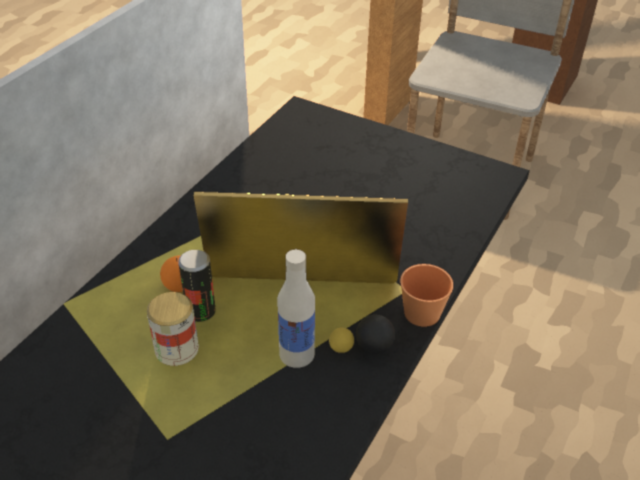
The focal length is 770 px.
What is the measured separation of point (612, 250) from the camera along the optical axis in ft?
8.652

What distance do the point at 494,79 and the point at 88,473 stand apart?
6.287 ft

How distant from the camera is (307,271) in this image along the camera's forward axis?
1.429 m

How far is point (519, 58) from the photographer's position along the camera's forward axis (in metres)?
2.680

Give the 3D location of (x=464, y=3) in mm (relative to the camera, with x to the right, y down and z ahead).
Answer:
(512, -838, 2728)

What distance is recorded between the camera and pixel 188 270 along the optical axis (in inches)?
50.54

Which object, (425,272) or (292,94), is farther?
(292,94)

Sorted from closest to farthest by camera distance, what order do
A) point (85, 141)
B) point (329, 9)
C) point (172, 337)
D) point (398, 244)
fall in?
1. point (172, 337)
2. point (398, 244)
3. point (85, 141)
4. point (329, 9)

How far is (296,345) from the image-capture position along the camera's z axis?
1262 mm

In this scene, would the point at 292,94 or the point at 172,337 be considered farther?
the point at 292,94

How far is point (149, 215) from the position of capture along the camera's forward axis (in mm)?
1821

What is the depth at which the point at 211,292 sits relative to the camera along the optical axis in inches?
52.82

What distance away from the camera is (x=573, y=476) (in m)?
1.999

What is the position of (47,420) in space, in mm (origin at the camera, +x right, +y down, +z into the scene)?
(-431, 286, 1218)

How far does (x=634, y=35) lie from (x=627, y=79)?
44.7cm

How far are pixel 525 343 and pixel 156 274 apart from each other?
1297 millimetres

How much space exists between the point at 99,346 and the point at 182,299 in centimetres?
18.9
